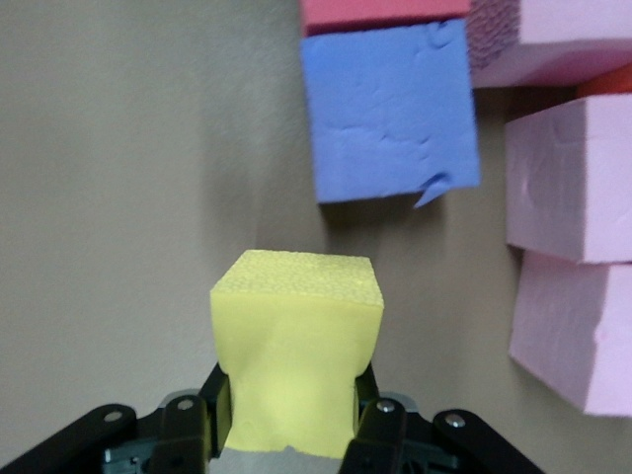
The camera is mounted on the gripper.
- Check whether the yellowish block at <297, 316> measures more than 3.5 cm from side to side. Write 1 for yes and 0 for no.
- 1
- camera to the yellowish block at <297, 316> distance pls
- 13 cm.
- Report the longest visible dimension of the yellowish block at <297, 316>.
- 8 cm.
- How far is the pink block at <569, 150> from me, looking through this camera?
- 15 cm.
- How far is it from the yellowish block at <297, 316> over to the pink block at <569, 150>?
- 13 cm.
